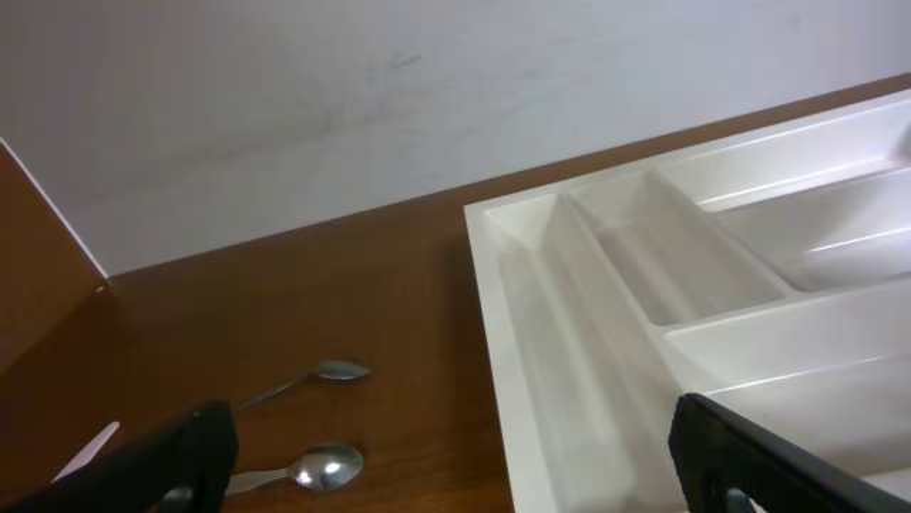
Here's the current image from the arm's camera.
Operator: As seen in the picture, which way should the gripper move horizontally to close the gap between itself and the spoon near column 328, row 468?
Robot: left
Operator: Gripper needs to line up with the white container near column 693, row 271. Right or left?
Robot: right
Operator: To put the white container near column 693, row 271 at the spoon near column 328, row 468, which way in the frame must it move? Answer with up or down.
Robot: down
